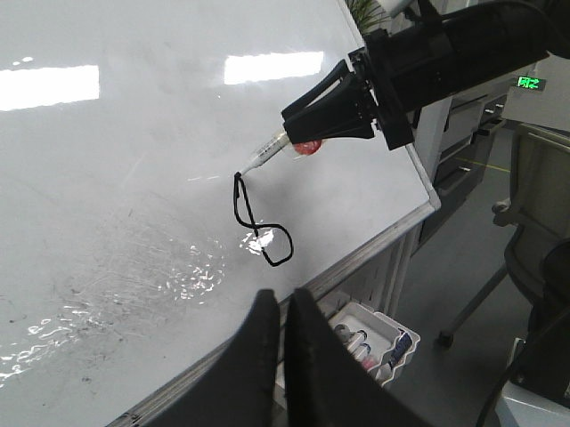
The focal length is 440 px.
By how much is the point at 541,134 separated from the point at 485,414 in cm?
86.7

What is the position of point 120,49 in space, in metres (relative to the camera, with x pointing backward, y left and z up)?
(-0.372, 0.139, 0.123)

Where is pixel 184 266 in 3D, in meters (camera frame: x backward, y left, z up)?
(-0.346, 0.079, -0.056)

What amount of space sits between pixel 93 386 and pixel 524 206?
4.218 ft

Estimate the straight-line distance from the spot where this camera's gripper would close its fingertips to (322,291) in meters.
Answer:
0.331

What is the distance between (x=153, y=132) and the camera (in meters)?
0.367

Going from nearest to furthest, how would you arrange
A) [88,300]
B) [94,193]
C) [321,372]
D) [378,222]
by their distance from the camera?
[321,372] → [88,300] → [94,193] → [378,222]

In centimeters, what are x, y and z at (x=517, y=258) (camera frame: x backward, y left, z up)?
(-130.0, -68.1, -18.5)

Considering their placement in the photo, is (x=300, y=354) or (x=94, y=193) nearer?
(x=300, y=354)

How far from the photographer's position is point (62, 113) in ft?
1.042

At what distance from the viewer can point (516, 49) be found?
30.9cm

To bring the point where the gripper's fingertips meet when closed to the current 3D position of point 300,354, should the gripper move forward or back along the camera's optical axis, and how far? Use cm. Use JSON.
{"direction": "back", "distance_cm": 3.4}

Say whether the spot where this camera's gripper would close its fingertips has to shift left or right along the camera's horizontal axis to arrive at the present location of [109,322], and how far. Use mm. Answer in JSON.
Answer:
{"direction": "left", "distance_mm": 116}

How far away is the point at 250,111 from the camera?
0.463 meters

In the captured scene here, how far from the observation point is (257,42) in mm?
512

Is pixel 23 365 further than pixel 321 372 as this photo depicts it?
Yes

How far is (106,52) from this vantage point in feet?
1.183

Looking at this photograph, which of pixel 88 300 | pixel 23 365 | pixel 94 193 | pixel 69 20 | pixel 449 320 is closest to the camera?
pixel 23 365

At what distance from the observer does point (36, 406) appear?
25.0 cm

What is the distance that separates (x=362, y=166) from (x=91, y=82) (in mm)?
351

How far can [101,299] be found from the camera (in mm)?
294

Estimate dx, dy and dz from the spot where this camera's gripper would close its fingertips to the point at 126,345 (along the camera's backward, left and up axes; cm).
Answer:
(-17.8, 10.6, -6.7)

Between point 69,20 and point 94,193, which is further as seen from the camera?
point 69,20

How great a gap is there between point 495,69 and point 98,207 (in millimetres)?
300

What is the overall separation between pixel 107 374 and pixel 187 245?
0.357ft

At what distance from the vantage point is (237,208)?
40.2 cm

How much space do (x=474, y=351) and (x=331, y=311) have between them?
4.232 feet
